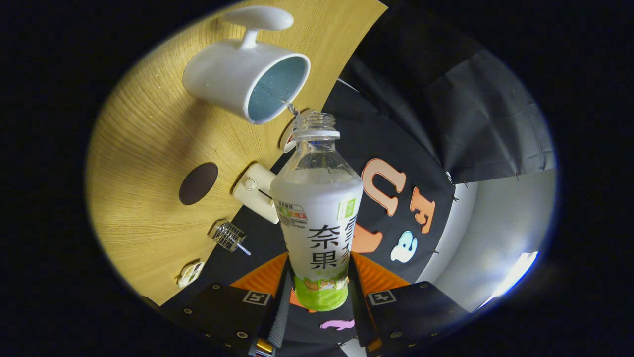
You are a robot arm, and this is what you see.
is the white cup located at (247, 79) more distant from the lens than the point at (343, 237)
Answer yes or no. No.
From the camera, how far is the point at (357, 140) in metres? 0.836 m.
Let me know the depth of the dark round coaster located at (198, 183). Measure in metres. 0.226 m.
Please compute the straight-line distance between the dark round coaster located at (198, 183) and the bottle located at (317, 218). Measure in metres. 0.259 m.
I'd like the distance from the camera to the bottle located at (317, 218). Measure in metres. 0.082 m.
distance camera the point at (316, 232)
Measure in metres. 0.086 m.
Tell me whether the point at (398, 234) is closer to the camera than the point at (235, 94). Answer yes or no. No.
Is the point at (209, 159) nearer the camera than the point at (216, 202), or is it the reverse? The point at (209, 159).
